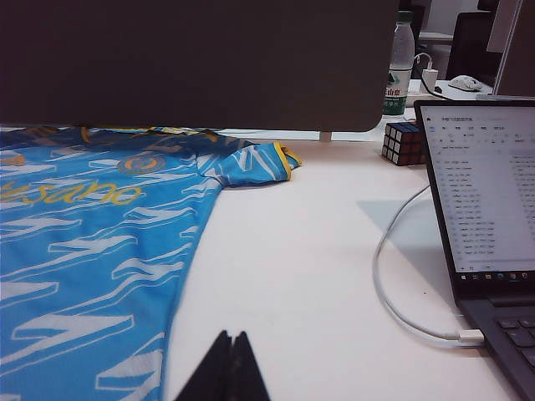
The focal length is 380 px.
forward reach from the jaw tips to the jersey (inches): 13.5
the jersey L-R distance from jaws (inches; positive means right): -8.2
